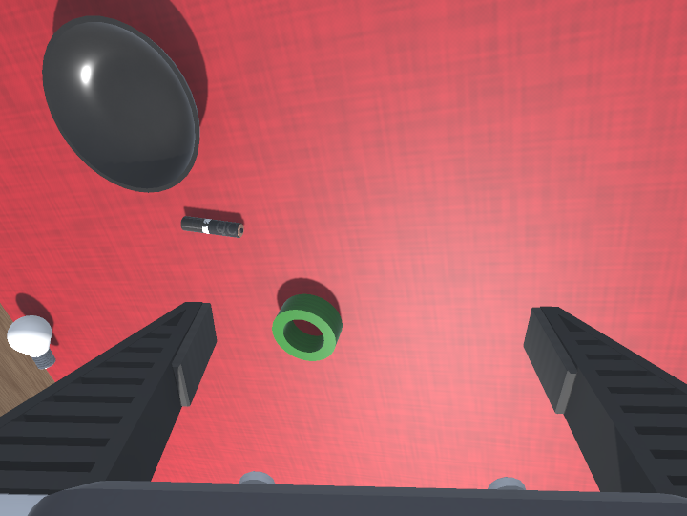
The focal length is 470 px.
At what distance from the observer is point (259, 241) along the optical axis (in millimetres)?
333

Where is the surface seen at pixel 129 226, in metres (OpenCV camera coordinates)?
(-0.164, -0.024, 0.358)

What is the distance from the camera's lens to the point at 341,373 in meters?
0.385

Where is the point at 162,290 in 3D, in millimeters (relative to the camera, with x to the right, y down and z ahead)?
(-150, 26, 387)

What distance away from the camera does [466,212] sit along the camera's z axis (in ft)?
0.921

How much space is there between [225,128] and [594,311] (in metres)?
0.259

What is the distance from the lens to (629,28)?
21.2cm

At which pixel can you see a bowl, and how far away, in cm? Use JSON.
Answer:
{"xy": [121, 103], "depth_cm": 29.7}

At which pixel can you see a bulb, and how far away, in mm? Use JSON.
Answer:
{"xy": [32, 339], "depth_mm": 428}

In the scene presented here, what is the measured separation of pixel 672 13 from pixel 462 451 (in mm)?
336

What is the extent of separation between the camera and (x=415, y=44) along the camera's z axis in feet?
0.783

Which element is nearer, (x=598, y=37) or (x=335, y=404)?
(x=598, y=37)

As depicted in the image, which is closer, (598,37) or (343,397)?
(598,37)

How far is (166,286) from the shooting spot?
383 mm

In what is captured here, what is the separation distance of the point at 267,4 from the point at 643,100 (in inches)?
7.68

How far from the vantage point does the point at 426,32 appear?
234 millimetres

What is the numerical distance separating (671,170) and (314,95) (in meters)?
0.193

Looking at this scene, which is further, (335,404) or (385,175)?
(335,404)

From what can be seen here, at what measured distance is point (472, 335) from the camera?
1.079 ft

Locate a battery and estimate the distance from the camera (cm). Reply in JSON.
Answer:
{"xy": [212, 226], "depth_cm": 32.5}
